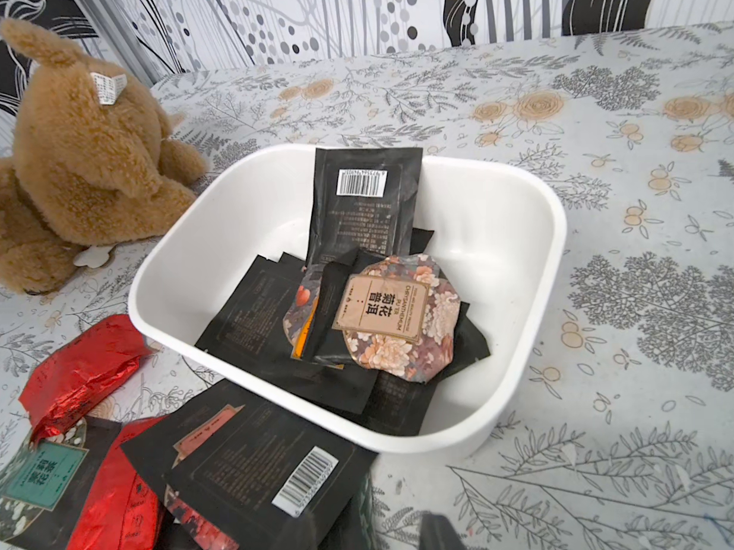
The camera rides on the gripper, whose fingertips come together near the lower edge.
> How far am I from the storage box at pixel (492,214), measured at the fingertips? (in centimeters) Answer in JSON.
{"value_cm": 19.8}
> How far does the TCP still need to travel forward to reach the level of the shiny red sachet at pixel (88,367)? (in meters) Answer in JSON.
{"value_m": 0.175}
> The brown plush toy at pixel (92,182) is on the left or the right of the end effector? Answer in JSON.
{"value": "left"}
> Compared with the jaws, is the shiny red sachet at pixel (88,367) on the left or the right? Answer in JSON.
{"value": "left"}
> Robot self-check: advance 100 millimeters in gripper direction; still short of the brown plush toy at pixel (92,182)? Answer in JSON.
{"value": true}
